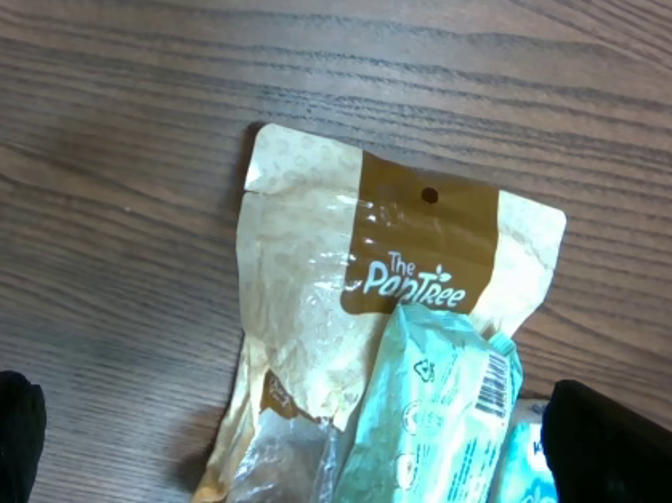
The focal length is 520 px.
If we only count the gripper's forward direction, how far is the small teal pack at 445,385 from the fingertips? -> 0.081 metres.
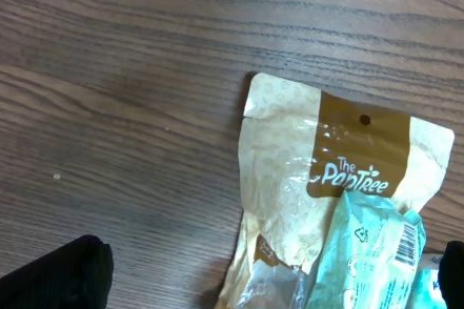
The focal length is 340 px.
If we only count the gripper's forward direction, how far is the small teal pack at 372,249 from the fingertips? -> 0.080 metres.
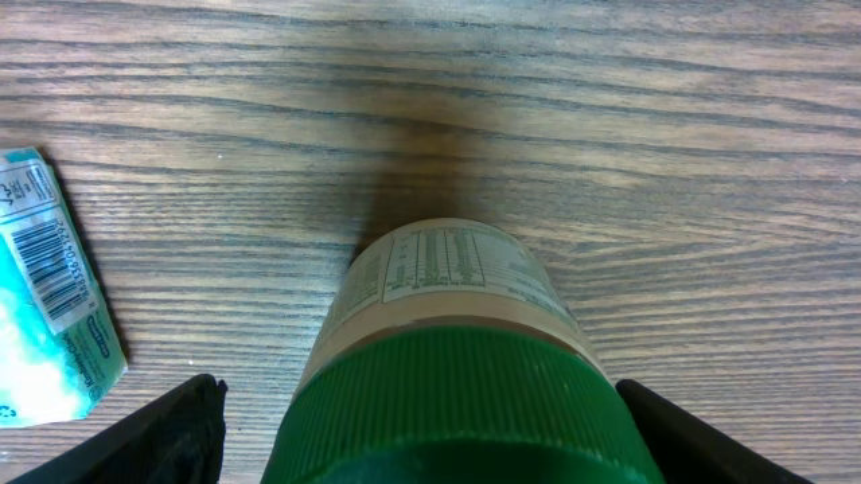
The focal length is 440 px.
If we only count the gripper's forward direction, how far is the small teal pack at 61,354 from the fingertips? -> 0.023 metres.
